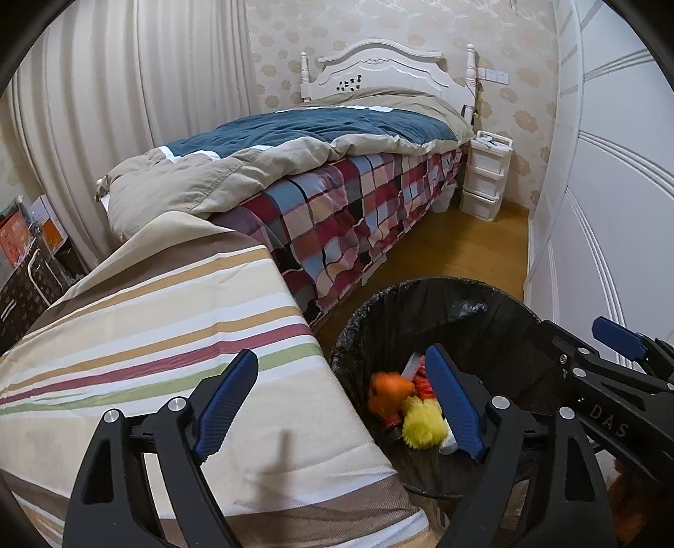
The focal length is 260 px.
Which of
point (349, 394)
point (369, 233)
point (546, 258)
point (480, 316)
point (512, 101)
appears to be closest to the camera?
point (349, 394)

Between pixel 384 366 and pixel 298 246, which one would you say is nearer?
pixel 384 366

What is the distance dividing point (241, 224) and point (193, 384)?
0.298m

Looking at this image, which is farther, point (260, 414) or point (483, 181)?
point (483, 181)

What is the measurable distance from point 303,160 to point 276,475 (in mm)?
493

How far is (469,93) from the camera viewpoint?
1268mm

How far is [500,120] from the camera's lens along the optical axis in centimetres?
129.7

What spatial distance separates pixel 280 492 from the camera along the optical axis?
0.332 feet

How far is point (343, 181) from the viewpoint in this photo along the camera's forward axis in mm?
571

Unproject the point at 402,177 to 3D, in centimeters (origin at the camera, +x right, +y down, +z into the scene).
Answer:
(22.3, -36.4, 82.3)

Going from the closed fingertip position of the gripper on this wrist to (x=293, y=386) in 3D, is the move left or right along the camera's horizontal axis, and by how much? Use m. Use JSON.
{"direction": "left", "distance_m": 0.028}

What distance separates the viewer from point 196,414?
6.9 cm

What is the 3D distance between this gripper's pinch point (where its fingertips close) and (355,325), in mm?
147

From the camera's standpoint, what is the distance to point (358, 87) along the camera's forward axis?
170.2cm

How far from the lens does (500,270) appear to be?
1.160 m

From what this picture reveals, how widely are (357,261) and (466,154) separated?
4.223 ft

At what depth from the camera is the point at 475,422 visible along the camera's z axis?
0.065 m

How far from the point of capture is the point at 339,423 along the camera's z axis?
133 mm

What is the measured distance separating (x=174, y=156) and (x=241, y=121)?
91.5 centimetres

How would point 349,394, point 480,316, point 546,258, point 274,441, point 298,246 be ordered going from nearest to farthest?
point 274,441
point 349,394
point 480,316
point 298,246
point 546,258

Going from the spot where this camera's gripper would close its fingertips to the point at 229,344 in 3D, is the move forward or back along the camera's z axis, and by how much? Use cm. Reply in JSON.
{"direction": "forward", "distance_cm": 4.6}

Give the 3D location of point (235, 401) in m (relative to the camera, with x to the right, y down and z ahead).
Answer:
(-0.042, 0.049, 0.093)

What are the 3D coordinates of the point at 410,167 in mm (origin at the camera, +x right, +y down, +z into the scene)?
(265, -421, 853)

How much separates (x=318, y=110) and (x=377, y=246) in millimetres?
1104

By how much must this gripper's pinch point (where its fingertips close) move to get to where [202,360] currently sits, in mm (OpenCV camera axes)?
(-100, 22, 35)

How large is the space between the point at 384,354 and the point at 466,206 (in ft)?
5.253

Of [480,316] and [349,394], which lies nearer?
[349,394]
